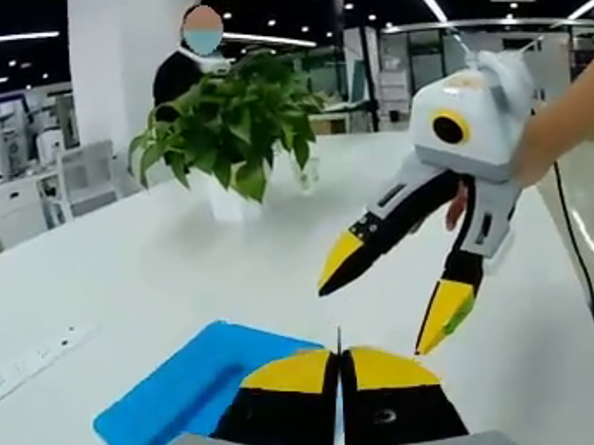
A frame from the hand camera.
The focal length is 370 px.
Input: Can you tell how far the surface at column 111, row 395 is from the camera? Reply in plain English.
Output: Approximately 311 millimeters.
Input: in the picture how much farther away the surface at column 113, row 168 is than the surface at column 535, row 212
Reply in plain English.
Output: Approximately 1937 millimeters.
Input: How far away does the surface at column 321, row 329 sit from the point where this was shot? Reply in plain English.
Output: Roughly 390 millimeters from the viewpoint.
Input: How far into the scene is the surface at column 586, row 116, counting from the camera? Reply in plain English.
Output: Its depth is about 224 millimeters.
